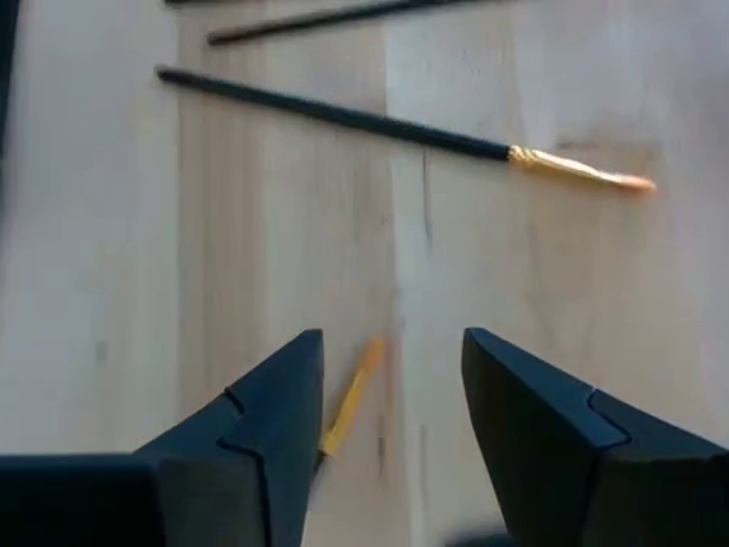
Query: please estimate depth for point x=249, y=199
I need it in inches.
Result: Approx. 6.6 inches.
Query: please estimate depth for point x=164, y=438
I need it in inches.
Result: Approx. 2.4 inches.
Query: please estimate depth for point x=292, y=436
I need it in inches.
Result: Approx. 2.9 inches.
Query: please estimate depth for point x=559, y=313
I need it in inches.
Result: Approx. 6.1 inches.
